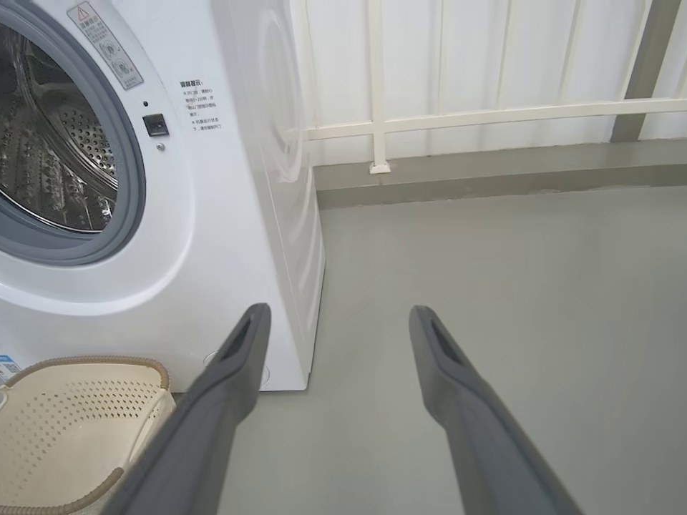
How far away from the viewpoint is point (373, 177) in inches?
45.23

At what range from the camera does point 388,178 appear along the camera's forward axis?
1171 mm

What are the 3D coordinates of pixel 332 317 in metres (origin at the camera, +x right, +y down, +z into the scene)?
(-0.026, 0.126, 0.738)

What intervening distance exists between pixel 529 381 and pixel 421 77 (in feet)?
2.891

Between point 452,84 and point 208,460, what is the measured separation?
3.933ft

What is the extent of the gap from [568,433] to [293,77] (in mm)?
671

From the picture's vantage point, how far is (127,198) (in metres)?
0.400

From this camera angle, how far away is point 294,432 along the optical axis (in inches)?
21.21

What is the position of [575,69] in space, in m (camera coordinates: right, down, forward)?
(0.665, -0.542, 1.029)

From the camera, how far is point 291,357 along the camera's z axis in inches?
20.61

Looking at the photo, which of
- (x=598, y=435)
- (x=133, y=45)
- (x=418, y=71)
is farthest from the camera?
(x=418, y=71)

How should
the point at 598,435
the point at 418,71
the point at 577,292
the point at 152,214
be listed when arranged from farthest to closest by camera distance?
the point at 418,71 > the point at 577,292 > the point at 598,435 > the point at 152,214

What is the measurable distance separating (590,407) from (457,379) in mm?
594

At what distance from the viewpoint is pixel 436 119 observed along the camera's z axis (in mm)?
1099

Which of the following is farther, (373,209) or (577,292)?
(373,209)

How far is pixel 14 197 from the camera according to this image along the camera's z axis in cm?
47.6

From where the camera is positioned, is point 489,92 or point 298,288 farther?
point 489,92

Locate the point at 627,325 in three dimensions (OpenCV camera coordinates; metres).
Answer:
(0.506, 0.122, 0.646)

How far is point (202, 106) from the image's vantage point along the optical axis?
0.325 m

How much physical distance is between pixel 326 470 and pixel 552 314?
49.9cm

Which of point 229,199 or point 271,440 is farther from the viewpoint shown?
point 271,440

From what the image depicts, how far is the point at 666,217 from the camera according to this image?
92.6cm

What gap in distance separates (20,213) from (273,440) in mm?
495
